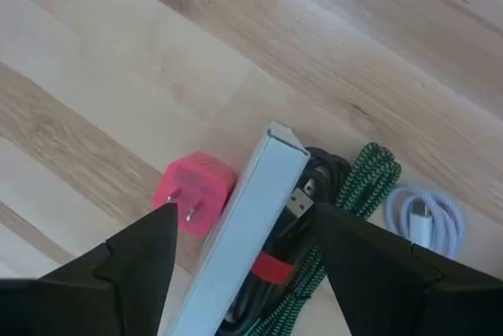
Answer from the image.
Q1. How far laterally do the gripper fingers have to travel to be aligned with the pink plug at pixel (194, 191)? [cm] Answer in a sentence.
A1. The side-to-side move that centers the gripper on the pink plug at pixel (194, 191) is 2.2 cm to the left.

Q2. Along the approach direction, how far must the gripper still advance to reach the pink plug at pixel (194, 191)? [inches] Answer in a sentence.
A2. Counting only the direction the gripper points, the pink plug at pixel (194, 191) is ahead of the jaw tips by 1.9 in.

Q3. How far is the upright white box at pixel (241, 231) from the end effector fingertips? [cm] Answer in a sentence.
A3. From the fingertips, the distance to the upright white box at pixel (241, 231) comes to 0.6 cm.

